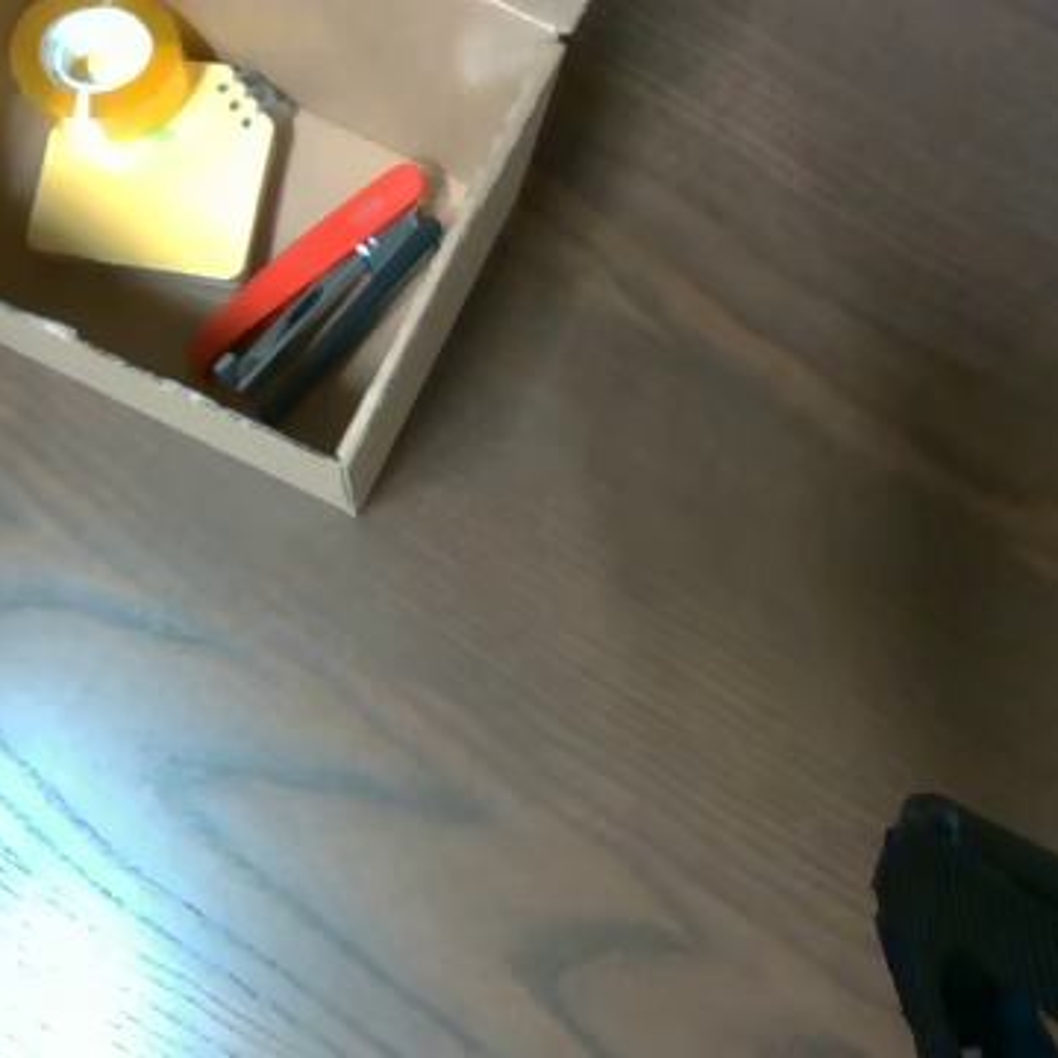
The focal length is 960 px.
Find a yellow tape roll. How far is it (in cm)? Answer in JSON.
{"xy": [101, 69], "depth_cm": 33.4}
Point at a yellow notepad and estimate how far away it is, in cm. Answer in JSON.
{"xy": [145, 204], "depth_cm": 33.6}
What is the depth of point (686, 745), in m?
0.333
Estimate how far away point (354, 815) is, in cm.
32.7
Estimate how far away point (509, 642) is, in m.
0.336
